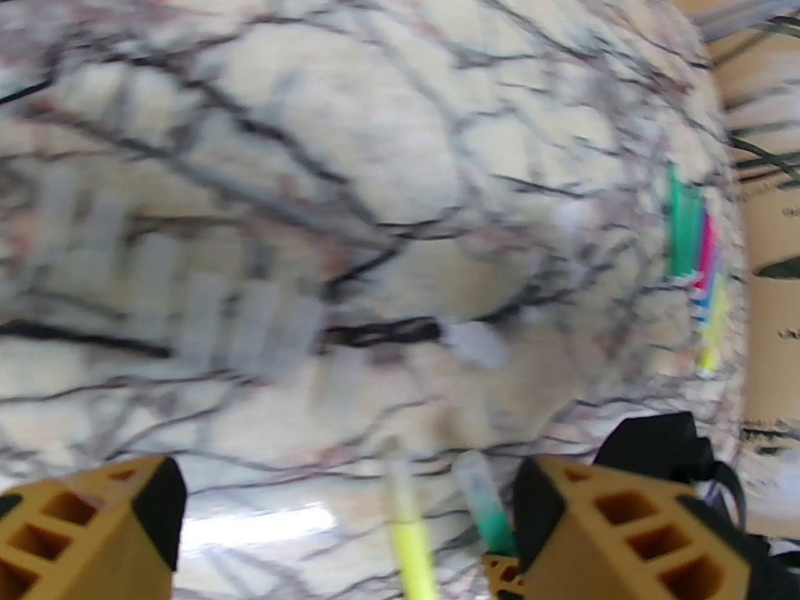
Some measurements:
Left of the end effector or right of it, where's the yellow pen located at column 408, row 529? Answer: right
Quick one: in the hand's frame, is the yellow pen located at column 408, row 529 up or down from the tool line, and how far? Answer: 125 millimetres down
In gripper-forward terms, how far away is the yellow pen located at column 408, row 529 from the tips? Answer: ~52 millimetres
